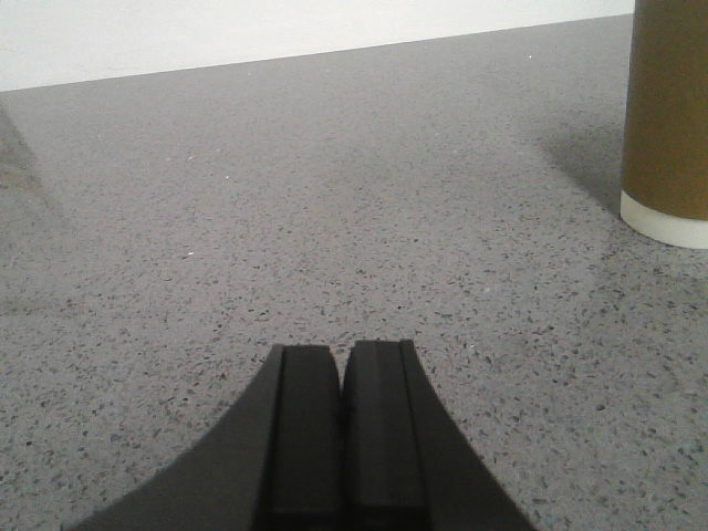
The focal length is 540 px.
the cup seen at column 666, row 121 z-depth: 0.239 metres
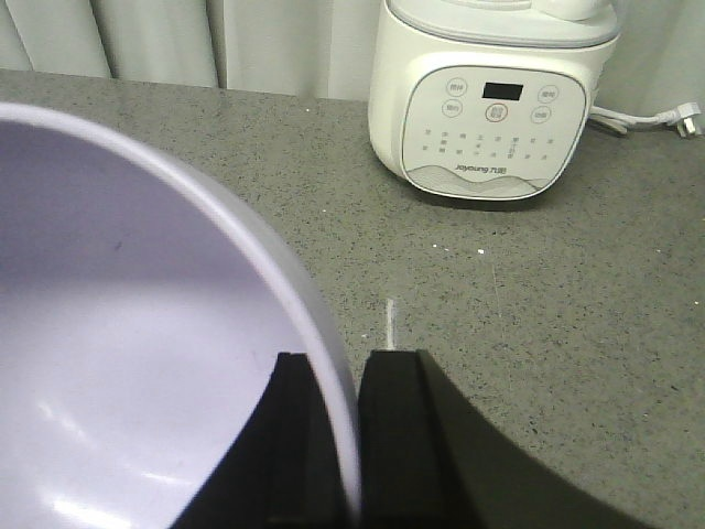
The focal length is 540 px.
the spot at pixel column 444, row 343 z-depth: 0.428 metres
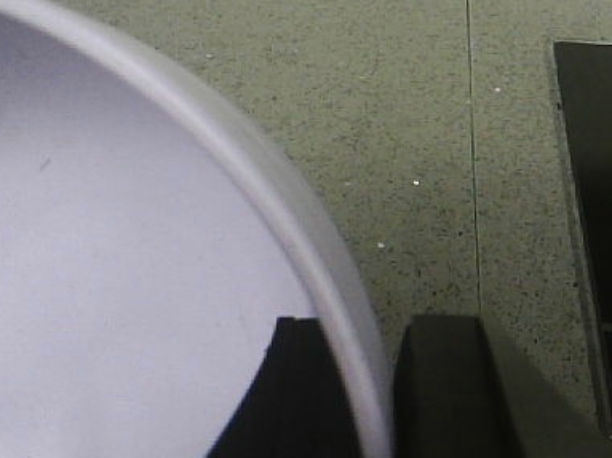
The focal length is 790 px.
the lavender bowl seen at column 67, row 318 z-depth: 0.173 metres
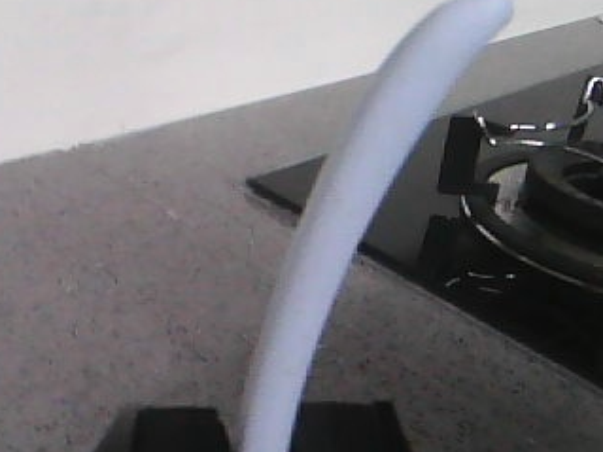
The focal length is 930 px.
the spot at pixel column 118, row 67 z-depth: 0.613 metres
